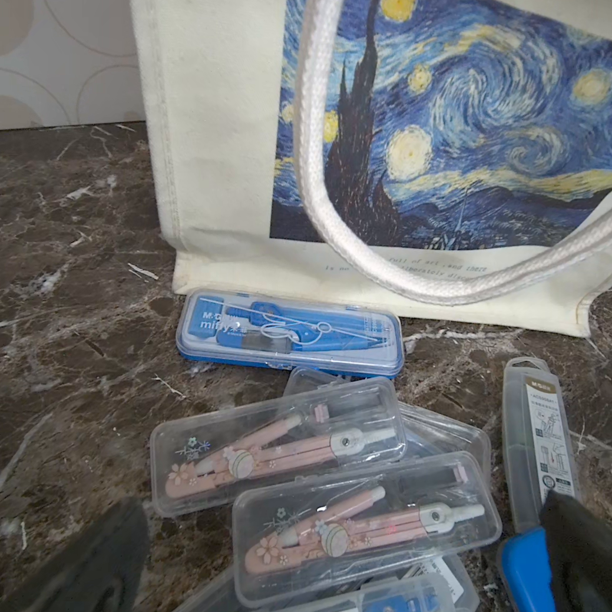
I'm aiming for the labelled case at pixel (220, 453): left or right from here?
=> left
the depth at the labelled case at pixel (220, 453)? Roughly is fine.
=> 21 cm
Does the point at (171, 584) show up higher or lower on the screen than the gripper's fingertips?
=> lower
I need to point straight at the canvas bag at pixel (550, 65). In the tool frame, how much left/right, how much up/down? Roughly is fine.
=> 10 cm right, 9 cm up
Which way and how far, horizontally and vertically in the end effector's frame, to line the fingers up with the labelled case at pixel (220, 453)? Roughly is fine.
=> 7 cm left, 8 cm down
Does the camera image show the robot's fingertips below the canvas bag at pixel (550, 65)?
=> yes
